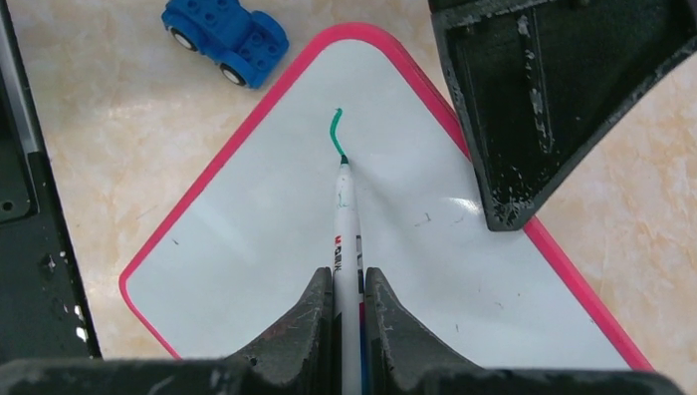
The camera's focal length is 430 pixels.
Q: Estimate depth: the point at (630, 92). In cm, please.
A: I'd say 11.8 cm.
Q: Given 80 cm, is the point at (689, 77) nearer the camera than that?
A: yes
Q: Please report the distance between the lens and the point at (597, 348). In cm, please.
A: It's roughly 16.8 cm from the lens.
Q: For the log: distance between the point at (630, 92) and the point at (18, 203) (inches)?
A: They're about 15.4 in apart.
